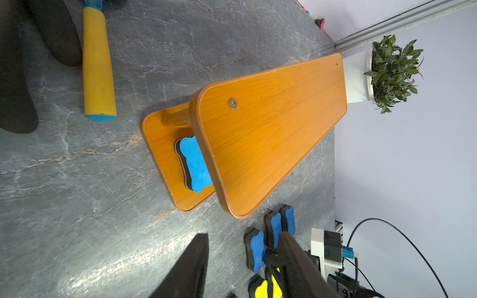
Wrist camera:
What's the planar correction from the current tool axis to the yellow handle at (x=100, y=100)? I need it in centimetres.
13.5cm left; 5.3cm up

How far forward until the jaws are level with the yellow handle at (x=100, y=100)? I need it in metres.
0.100m

